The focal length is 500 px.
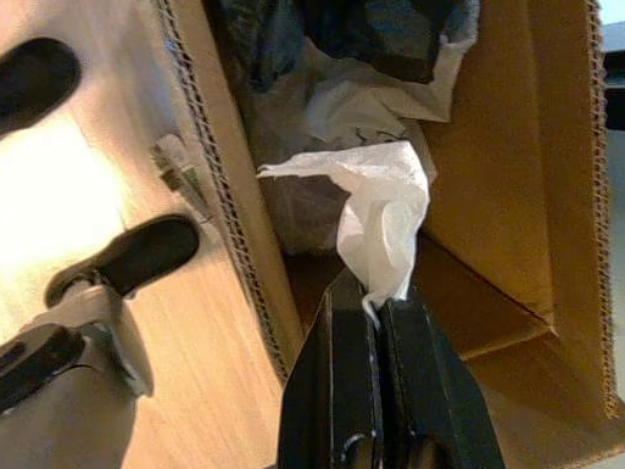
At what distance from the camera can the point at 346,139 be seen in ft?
1.279

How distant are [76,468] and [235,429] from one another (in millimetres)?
516

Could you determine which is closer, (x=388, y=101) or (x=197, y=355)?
(x=388, y=101)

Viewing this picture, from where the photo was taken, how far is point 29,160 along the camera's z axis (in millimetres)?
588

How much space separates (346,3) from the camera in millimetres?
304

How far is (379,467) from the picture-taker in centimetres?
6.9

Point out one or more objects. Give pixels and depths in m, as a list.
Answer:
- white tissue (381,211): 0.090 m

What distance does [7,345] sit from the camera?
29.5 cm

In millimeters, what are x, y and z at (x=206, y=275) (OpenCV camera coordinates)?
(-138, 54, 656)

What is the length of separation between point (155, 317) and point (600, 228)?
555mm

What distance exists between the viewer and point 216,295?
0.666m

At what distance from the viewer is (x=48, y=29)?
1.796 feet

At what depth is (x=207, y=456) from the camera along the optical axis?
2.416 feet

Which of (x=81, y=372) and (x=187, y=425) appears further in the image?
(x=187, y=425)

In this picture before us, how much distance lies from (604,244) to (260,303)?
0.596ft

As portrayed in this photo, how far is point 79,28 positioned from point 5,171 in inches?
7.39

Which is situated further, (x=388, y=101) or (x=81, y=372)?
(x=388, y=101)

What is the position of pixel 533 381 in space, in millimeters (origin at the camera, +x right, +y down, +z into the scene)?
(129, 86, 289)
